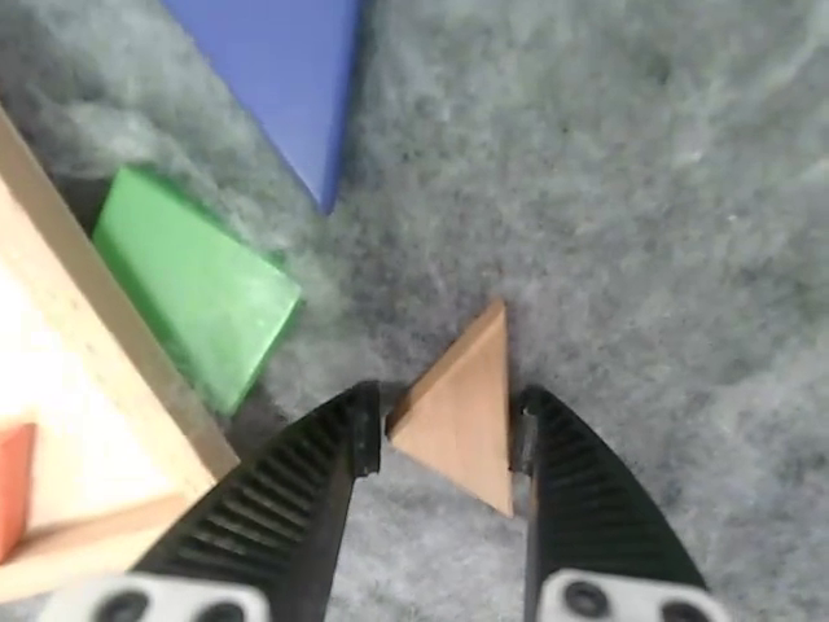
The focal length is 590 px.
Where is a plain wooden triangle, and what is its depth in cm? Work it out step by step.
Location: (460, 415)
Endpoints: (394, 411), (508, 407)
Size in pixels = sqrt((508 - 394)^2 + (411 - 407)^2) = 114 px
Real size ≈ 2.3 cm
Distance from the camera = focal length * real size / size in pixels = 590 * 2.3 / 114 = 11.9 cm
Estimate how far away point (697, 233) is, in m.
0.10
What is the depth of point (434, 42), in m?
0.09
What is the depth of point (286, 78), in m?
0.09
